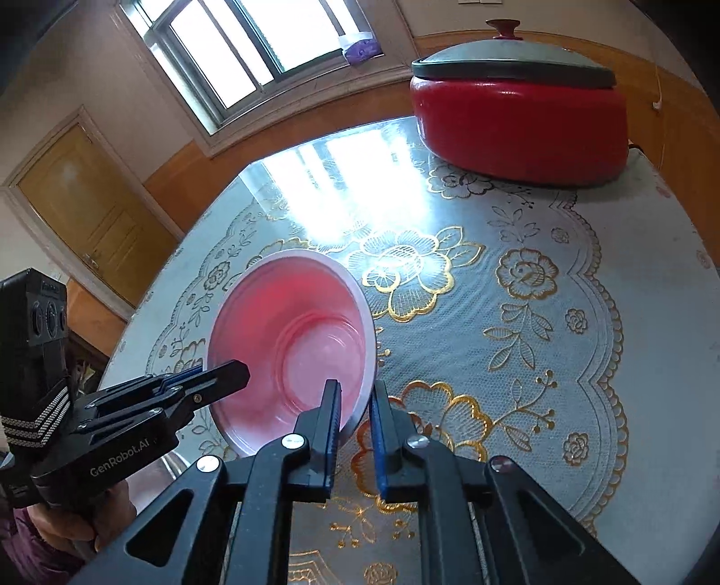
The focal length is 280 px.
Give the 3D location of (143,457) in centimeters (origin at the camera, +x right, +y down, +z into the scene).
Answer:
(-8.3, 5.7, 7.4)

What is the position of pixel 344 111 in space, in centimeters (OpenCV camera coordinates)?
(-4.4, -91.8, 101.1)

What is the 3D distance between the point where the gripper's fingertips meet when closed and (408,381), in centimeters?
7.1

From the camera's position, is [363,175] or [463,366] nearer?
[463,366]

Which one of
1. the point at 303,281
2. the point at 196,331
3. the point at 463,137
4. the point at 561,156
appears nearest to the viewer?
the point at 303,281

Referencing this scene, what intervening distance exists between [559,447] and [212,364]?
0.227m

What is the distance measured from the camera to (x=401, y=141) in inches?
16.48

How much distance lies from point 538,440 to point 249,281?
208 mm

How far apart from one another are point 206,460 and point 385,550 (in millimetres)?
137

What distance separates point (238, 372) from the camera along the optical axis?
6.08 inches

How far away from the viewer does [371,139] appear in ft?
1.552

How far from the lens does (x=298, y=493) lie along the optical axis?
65 mm

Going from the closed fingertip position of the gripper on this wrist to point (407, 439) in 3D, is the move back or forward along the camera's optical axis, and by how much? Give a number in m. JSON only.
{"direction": "back", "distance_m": 0.049}

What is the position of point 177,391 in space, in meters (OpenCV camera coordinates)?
(-0.088, 0.039, 0.114)

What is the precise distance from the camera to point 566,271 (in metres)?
0.180

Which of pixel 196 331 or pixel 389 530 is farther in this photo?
pixel 196 331

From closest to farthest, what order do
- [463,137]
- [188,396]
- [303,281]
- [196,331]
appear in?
[188,396] → [303,281] → [463,137] → [196,331]

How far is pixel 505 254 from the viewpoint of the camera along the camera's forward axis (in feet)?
0.702

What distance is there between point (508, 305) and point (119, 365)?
627mm

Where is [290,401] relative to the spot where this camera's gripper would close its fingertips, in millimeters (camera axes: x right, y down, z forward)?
(-43, 22, 45)

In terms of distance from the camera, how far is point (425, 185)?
0.313 metres

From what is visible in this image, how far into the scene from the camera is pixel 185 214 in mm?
2011

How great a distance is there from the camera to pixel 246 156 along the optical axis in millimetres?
1366

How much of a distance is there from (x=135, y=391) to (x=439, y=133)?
0.400 m

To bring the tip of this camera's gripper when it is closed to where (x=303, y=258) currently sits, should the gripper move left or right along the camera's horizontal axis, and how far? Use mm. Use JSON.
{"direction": "left", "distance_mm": 29}

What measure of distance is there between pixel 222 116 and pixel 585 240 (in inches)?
75.88

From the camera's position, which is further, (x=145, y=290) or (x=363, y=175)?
(x=145, y=290)
